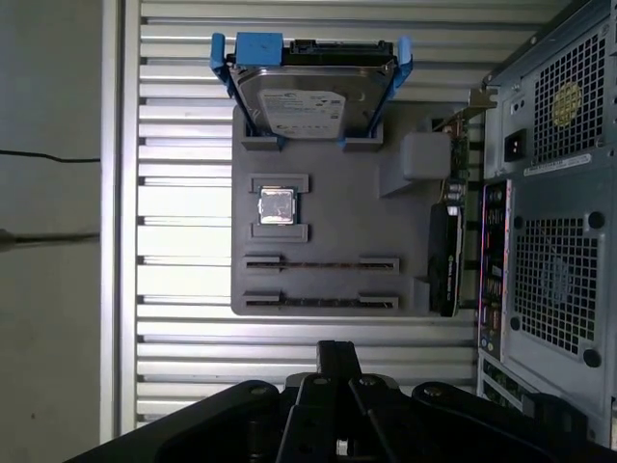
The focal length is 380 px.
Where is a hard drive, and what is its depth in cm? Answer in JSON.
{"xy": [303, 91], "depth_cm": 25.1}
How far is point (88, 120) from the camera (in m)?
1.18
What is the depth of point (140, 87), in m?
0.38
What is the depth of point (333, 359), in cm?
13.7
